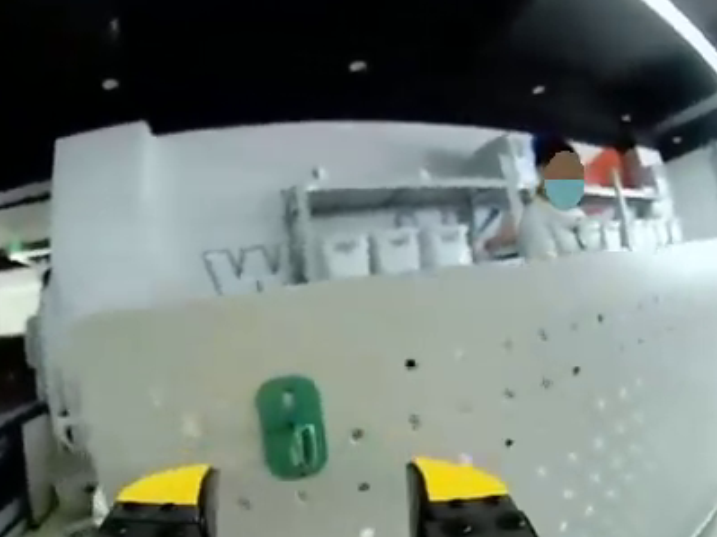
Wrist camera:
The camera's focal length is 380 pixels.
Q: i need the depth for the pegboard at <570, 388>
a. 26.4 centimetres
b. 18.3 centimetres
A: b.
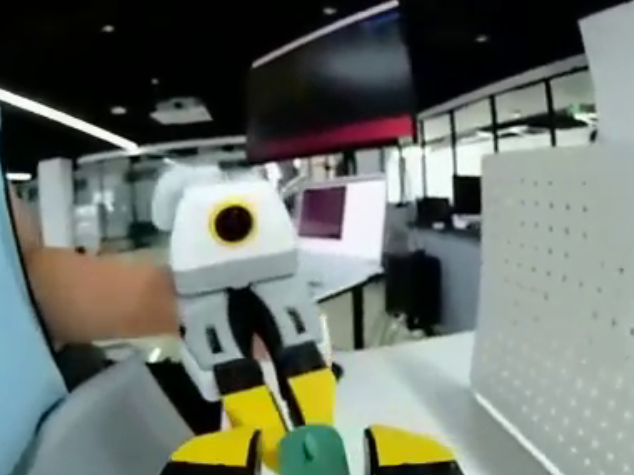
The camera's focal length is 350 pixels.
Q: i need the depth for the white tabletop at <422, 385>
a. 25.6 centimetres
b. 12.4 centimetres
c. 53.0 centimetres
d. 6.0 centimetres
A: c.
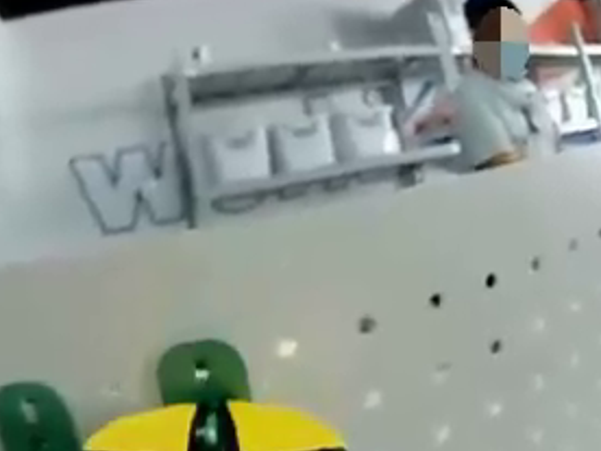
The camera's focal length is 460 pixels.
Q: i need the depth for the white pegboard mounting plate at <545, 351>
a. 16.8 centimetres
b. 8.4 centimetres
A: a.
